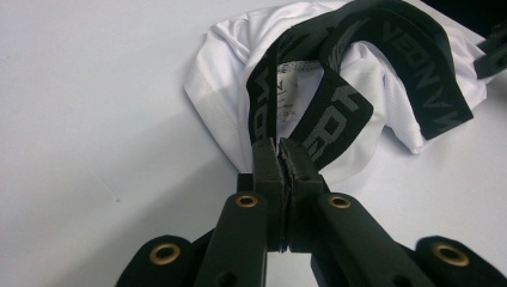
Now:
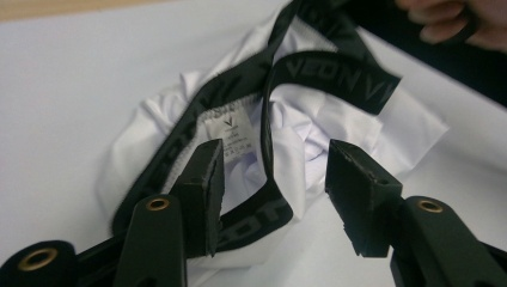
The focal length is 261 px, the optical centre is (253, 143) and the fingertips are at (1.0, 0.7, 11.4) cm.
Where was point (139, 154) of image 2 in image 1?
[219, 67]
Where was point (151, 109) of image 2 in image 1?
[222, 32]
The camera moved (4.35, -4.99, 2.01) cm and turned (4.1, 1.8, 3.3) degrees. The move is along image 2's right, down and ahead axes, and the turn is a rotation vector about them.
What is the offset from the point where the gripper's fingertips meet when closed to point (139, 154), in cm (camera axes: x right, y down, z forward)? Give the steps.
Match in image 1: (219, 67)
Lens distortion: small
With the camera's turn undone = (219, 67) rotated by (-4.1, -1.8, -3.3) degrees = (208, 89)
Parallax in x = 208 - 139 = 69 px
Pixels from centre = 208 - 253 = -45 px
Depth = (focal length * move right - pixels from centre * move ahead) / parallax = (261 * 4.35 - (-45) * 2.01) / 69 = (1135.35 - (-90.45)) / 69 = 1225.8 / 69 = 17.8 cm
Right of the camera = (x - centre x) * depth / focal length = (139 - 253) * 17.8 / 261 = -7.8 cm
Down from the camera = (y - centre y) * depth / focal length = (154 - 143) * 17.8 / 261 = 0.8 cm
Offset = (right, down, depth) - fingertips = (-7.8, 0.8, 17.8) - (1.0, 0.7, 11.4) = (-8.8, 0.1, 6.4) cm
If I closed now, would that point be between the fingertips? no
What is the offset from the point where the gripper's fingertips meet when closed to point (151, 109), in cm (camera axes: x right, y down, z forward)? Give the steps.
Match in image 1: (222, 32)
Lens distortion: small
With the camera's turn undone = (222, 32) rotated by (-4.1, -1.8, -3.3) degrees = (209, 55)
Parallax in x = 209 - 151 = 58 px
Pixels from centre = 209 - 253 = -44 px
Depth = (focal length * move right - pixels from centre * move ahead) / parallax = (261 * 4.35 - (-44) * 2.01) / 58 = (1135.35 - (-88.44)) / 58 = 1223.79 / 58 = 21.1 cm
Right of the camera = (x - centre x) * depth / focal length = (151 - 253) * 21.1 / 261 = -8.2 cm
Down from the camera = (y - centre y) * depth / focal length = (109 - 143) * 21.1 / 261 = -2.7 cm
Offset = (right, down, depth) - fingertips = (-8.2, -2.7, 21.1) - (1.0, 0.7, 11.4) = (-9.2, -3.4, 9.7) cm
If I closed now, would that point be between the fingertips? no
